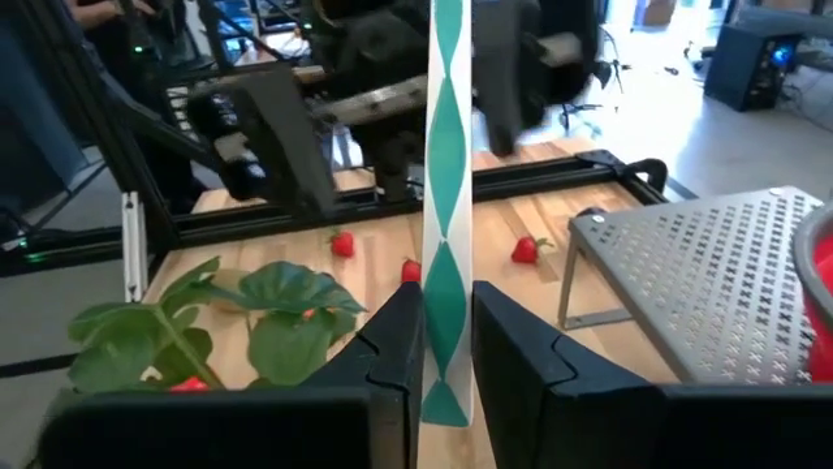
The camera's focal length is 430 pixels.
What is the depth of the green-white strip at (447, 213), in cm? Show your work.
Real size: about 1.2 cm
Endpoints: (423, 213), (471, 213)
Apparent size = 471 - 423 = 48 px
Distance from the camera = focal length * real size / apparent size = 430 * 1.2 / 48 = 10.8 cm
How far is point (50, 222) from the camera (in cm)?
279.6
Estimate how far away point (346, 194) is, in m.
0.705
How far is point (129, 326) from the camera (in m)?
0.221
